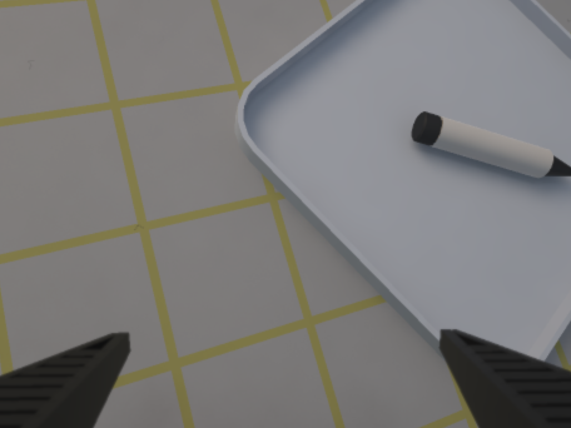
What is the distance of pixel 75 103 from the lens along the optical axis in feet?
0.699

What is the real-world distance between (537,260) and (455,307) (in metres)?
0.055

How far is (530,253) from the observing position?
0.238 metres

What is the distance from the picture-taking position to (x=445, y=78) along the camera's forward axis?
256 millimetres

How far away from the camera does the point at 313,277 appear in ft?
0.704

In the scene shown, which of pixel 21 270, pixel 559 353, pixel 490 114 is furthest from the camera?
pixel 490 114

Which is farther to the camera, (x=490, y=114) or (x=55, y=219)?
(x=490, y=114)

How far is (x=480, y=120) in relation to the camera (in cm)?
25.4

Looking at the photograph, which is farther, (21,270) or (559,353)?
(559,353)

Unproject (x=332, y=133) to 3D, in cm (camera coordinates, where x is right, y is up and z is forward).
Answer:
(2.4, 4.1, 23.3)

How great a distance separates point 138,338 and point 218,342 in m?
0.033

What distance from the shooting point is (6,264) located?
0.624 feet

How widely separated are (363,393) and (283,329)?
0.045 meters

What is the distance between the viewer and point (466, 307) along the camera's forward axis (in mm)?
223

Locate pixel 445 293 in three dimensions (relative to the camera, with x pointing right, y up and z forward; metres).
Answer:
(0.077, -0.038, 0.223)

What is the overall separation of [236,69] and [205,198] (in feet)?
0.230

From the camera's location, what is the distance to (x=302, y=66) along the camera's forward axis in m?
0.239
